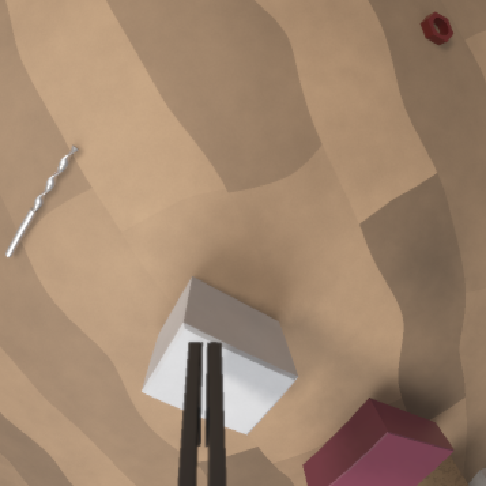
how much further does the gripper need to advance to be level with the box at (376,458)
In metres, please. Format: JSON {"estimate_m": 0.014}
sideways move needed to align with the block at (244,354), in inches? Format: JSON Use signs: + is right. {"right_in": 0.6}
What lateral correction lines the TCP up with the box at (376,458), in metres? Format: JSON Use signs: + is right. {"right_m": 0.107}
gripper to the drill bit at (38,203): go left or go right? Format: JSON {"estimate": "left"}
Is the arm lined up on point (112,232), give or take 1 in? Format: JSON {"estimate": false}
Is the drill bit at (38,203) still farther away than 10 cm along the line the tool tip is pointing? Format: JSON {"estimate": false}
